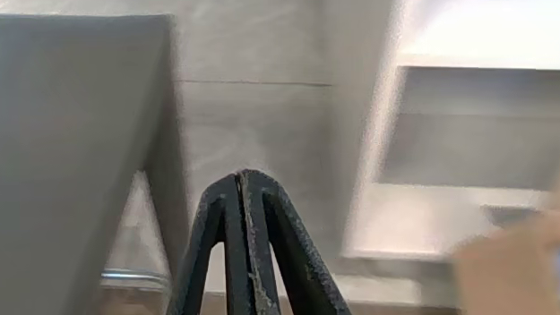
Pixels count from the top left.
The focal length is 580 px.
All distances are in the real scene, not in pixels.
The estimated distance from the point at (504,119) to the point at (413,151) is 8 inches.
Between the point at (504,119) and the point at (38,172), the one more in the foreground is the point at (38,172).
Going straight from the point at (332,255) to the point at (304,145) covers 12 inches.
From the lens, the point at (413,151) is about 44 inches away.
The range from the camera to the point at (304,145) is 50 inches.
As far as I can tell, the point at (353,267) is 40 inches from the camera.
